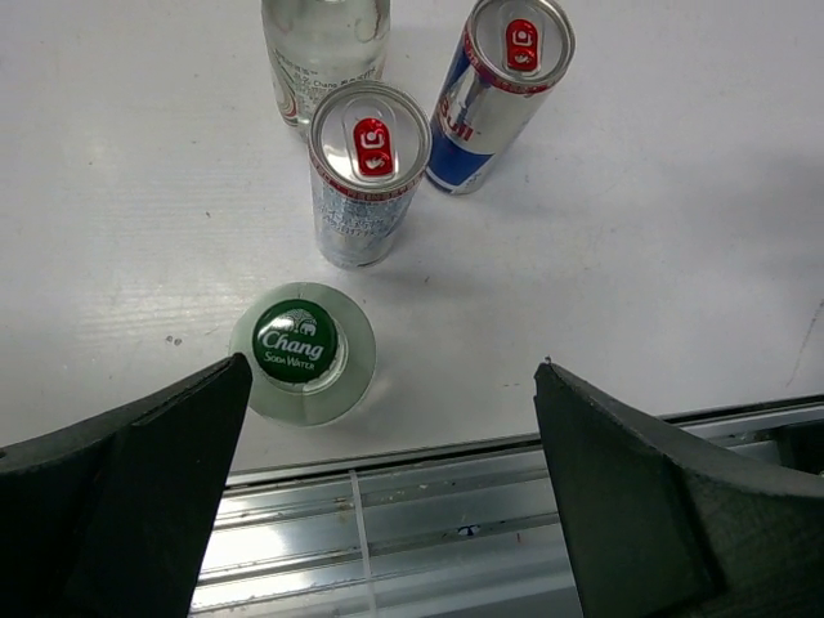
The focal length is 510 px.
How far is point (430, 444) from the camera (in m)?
0.326
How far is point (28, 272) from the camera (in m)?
0.304
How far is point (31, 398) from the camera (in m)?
0.293
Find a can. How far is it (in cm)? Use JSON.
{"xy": [516, 45], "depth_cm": 22.9}
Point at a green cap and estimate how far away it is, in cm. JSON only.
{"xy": [296, 334], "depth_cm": 15.7}
